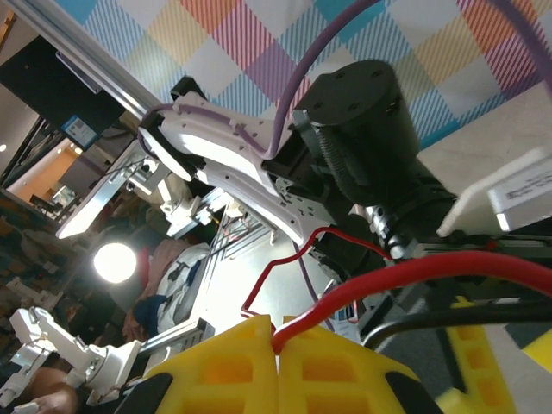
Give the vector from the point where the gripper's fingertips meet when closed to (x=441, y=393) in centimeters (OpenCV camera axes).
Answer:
(6.2, 3.5, 3.4)

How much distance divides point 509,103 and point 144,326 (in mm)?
1356

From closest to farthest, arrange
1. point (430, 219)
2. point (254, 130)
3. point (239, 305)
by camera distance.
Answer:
point (430, 219)
point (254, 130)
point (239, 305)

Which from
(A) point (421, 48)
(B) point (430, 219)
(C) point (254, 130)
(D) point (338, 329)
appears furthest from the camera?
(A) point (421, 48)

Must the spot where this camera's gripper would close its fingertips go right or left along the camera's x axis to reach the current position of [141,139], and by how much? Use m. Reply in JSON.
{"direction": "left", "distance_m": 0.168}

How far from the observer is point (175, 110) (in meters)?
0.407

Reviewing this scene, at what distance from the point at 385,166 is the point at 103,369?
0.948 metres

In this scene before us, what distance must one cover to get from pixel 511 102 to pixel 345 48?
11.86 inches

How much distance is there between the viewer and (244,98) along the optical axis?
0.694m

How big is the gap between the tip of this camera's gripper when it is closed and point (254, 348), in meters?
0.021

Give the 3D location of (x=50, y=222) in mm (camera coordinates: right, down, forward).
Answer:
(-2271, 151, 3445)

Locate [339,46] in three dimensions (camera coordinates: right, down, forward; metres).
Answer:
(0.122, -0.293, 0.610)

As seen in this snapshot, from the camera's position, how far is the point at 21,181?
4.004 metres

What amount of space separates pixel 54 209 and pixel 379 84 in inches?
161.88

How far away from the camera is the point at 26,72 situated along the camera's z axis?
0.721 metres

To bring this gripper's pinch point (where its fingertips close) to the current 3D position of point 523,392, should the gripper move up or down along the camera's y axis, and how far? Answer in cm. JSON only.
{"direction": "down", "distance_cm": 14.4}

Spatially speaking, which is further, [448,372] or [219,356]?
[448,372]

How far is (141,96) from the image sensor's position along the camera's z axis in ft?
2.340

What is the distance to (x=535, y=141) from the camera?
1.628 ft

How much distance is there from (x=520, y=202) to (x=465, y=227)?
0.041 metres

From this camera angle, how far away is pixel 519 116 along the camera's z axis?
21.45 inches

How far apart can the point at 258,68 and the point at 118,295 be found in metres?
1.211

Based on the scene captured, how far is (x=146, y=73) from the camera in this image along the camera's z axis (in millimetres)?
683

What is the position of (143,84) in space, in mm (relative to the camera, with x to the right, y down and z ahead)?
(-266, -256, 700)

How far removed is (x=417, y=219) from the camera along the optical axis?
0.695 feet

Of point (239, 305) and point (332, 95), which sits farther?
point (239, 305)

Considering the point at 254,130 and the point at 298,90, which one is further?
the point at 298,90
